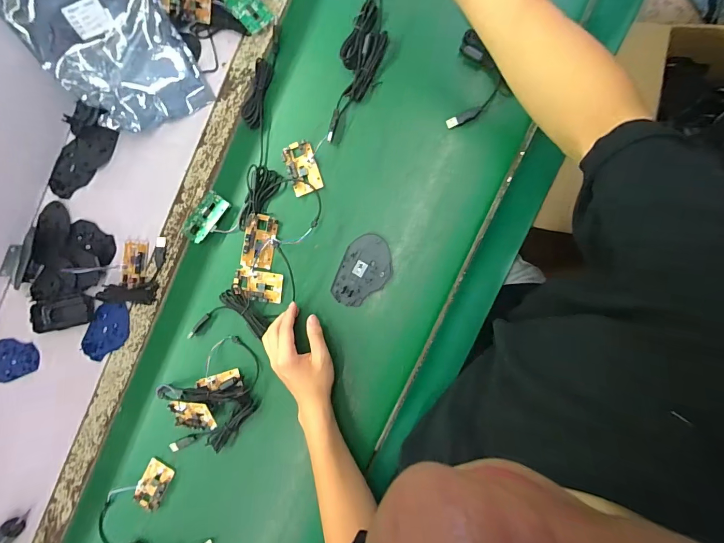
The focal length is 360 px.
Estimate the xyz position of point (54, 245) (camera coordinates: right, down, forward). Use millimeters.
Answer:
(-519, -44, 600)

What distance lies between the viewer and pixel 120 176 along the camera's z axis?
0.600m

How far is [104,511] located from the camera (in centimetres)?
60.1

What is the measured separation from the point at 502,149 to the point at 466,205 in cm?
8.8

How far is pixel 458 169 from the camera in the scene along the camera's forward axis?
1.608 feet

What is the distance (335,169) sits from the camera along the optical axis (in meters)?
0.526

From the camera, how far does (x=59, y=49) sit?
20.64 inches

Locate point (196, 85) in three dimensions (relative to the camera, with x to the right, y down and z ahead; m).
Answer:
(-0.260, -0.292, 0.559)

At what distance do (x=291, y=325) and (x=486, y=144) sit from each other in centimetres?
36.3

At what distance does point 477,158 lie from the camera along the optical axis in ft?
1.583

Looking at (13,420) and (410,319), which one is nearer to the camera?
(410,319)

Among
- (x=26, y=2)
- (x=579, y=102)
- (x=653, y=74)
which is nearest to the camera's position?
(x=579, y=102)

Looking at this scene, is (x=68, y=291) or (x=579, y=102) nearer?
(x=579, y=102)

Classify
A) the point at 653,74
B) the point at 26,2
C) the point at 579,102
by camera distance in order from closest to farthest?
1. the point at 579,102
2. the point at 26,2
3. the point at 653,74

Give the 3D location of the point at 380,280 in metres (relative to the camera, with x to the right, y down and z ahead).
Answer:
(0.028, 0.012, 0.518)

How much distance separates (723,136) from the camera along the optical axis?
0.581 metres

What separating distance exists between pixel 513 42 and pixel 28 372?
899mm

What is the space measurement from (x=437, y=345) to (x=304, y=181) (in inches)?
12.13

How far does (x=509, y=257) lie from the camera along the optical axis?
475 mm

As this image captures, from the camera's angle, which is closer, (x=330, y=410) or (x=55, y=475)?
(x=330, y=410)

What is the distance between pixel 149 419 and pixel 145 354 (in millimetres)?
106

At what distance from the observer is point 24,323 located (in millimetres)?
614

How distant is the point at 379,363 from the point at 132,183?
503 mm
